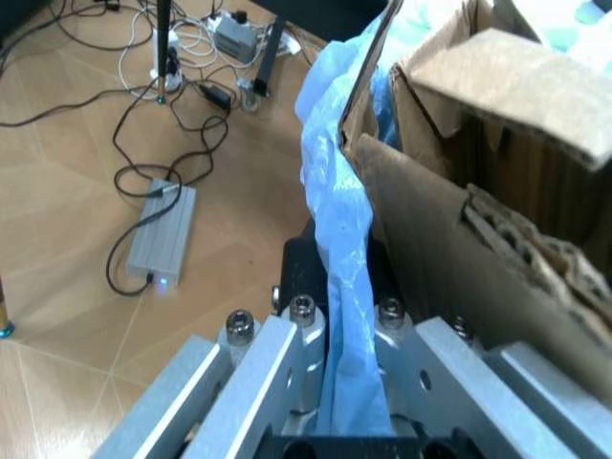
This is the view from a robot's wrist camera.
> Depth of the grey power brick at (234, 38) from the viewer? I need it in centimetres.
It's roughly 142.4 centimetres from the lens.
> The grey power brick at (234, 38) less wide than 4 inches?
No
